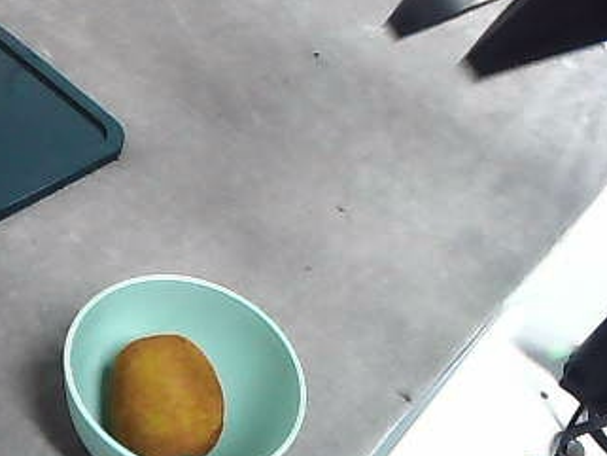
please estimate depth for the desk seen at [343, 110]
73.0 cm
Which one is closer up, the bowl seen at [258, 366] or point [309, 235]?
The bowl seen at [258, 366]
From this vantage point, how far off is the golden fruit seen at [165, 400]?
40.1 cm
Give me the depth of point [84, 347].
41.9 cm
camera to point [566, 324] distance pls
62.6 cm
